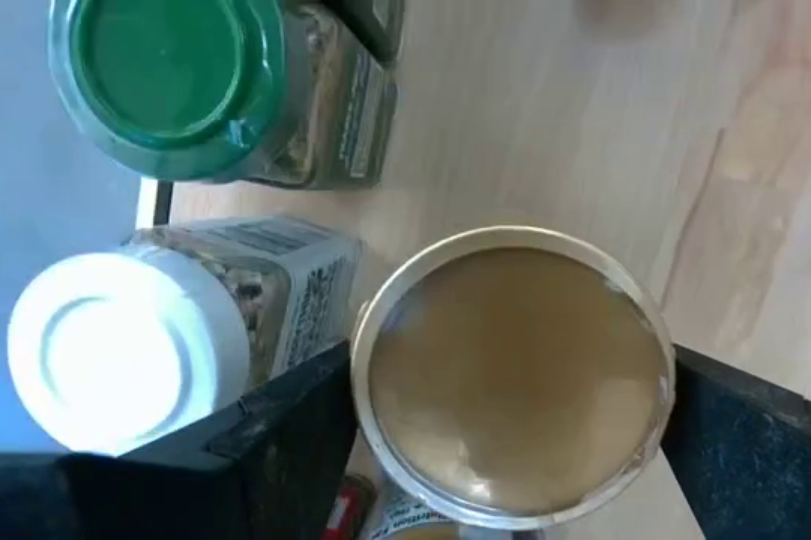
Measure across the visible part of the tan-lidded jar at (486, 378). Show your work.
True span ≈ 5.7 cm
Endpoints: (353, 378), (673, 378)
Span in the image = 673 - 353 = 320 px
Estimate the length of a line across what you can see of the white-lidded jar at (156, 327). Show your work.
True span ≈ 10.1 cm
Endpoints: (18, 390), (351, 240)
Span in the image = sqrt((351 - 18)^2 + (390 - 240)^2) = 365 px
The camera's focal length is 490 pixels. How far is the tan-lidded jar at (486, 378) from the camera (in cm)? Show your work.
Depth = focal length * true span / span in the image = 490 * 5.7 / 320 = 8.7 cm
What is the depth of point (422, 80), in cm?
17.7
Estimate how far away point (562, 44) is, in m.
0.173
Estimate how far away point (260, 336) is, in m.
0.108
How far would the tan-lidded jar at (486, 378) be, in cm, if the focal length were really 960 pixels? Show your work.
Depth = focal length * true span / span in the image = 960 * 5.7 / 320 = 17.1 cm
